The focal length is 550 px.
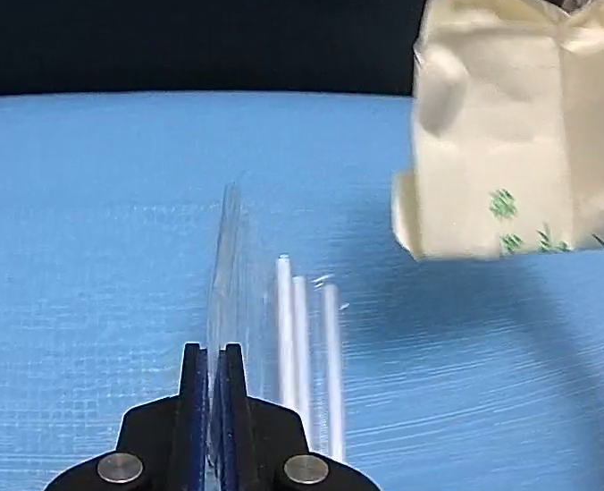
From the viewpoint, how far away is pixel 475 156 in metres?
0.17

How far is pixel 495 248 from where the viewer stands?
0.16 metres

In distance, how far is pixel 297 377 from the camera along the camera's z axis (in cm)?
19.0

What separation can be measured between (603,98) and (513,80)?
1.32 inches

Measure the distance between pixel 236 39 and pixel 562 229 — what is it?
0.18m

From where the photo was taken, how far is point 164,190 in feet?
0.75

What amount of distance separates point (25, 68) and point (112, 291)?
13.3 centimetres

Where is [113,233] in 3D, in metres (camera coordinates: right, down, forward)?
(-0.075, -0.004, 0.210)

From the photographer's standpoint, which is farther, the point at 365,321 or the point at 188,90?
the point at 188,90

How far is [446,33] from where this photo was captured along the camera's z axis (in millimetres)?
162

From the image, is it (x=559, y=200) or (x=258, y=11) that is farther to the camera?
(x=258, y=11)

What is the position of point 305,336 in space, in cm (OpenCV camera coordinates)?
(0.2, 3.4, 20.2)

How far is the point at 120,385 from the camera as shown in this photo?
173mm

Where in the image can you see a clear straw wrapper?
[234, 266]

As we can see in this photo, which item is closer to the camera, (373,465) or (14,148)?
(373,465)

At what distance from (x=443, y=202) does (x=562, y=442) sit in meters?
0.12

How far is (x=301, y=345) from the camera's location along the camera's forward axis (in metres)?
0.20

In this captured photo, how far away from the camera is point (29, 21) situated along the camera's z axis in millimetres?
221
